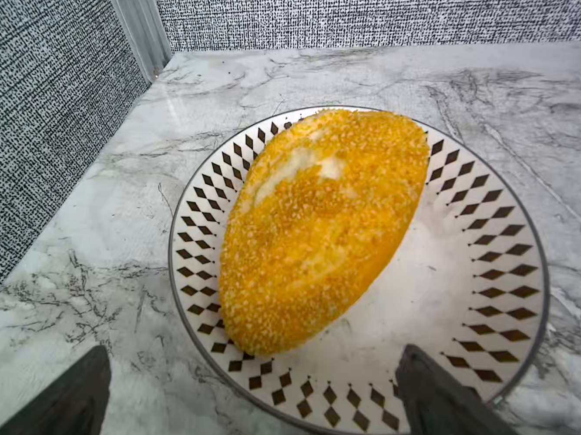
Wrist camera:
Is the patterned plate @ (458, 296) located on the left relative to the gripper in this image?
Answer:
Nope
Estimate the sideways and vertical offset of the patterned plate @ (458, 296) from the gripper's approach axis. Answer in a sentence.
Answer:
The sideways and vertical offset from the gripper's axis to the patterned plate @ (458, 296) is 11.6 centimetres right and 3.3 centimetres down.
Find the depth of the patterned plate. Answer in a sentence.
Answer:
In camera coordinates, the patterned plate has a depth of 16.2 centimetres.
